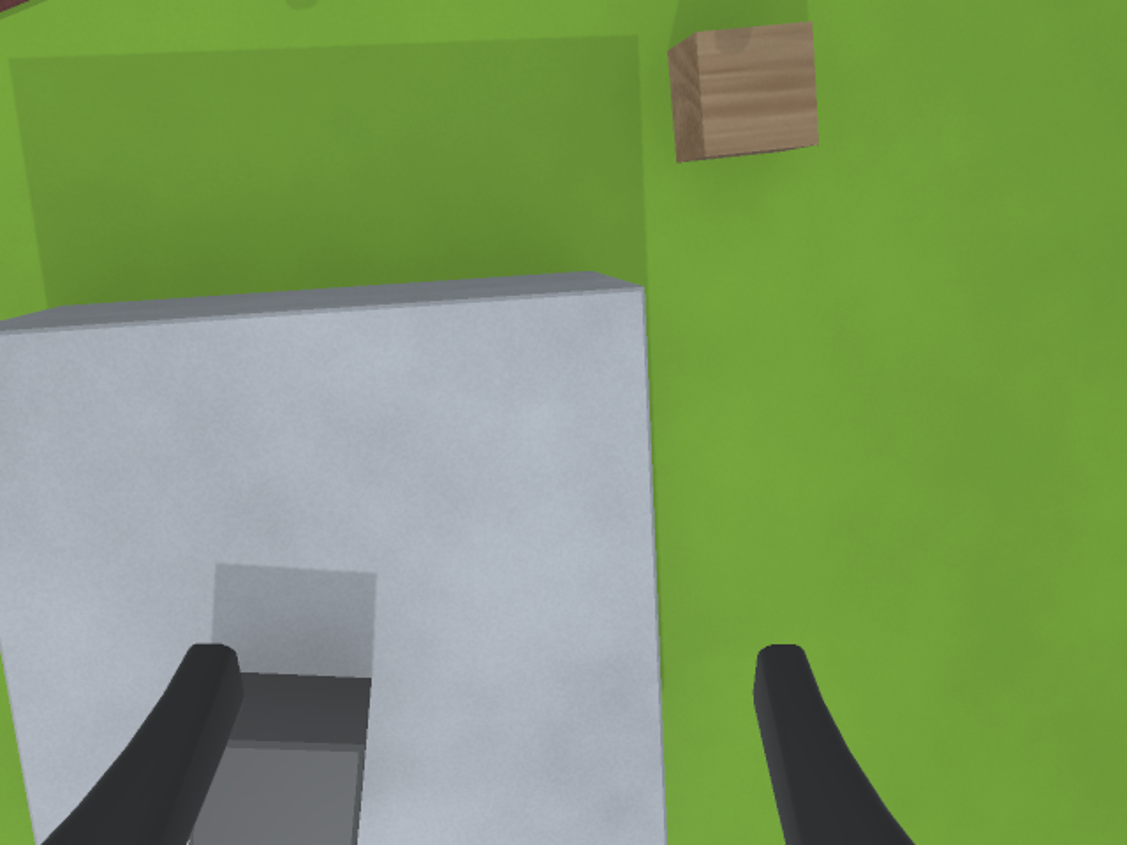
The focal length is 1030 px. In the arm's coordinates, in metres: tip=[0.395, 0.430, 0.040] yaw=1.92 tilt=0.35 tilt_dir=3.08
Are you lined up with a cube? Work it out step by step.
Cube: at (291, 764)
Going straight down, the gripper lands at: (472, 526)
Offset right in the picture ≈ -0.035 m
Offset up in the picture ≈ -0.034 m
Picture right, in the arm's axes = (cos(yaw), sin(yaw)) = (cos(1.92), sin(1.92)) = (-0.342, 0.940)
Picture up, in the arm's axes = (-sin(yaw), cos(yaw)) = (-0.940, -0.342)
Move = offset right · picture right + offset up · picture up = -0.035 · (-0.342, 0.940) + (-0.034) · (-0.940, -0.342) = (0.044, -0.021) m
Goal = tip + move = (0.395, 0.430) + (0.044, -0.021) = (0.439, 0.409) m
Distance to move = √(0.044² + (-0.021)²) = 0.049 m
Lined up (within 0.02 m)? 0.049 ≥ 0.02, so no
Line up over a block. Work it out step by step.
Block: at (743, 92)
Going straight down, the gripper lands at: (472, 526)
Offset right in the picture ≈ 0.067 m
Offset up in the picture ≈ 0.091 m
Picture right, in the arm's axes = (cos(yaw), sin(yaw)) = (cos(1.92), sin(1.92)) = (-0.342, 0.940)
Picture up, in the arm's axes = (-sin(yaw), cos(yaw)) = (-0.940, -0.342)
Move = offset right · picture right + offset up · picture up = 0.067 · (-0.342, 0.940) + 0.091 · (-0.940, -0.342) = (-0.108, 0.032) m
Goal = tip + move = (0.395, 0.430) + (-0.108, 0.032) = (0.287, 0.462) m
Distance to move = √((-0.108)² + 0.032²) = 0.113 m
Lined up before the move (within 0.02 m)? 0.113 ≥ 0.02, so no
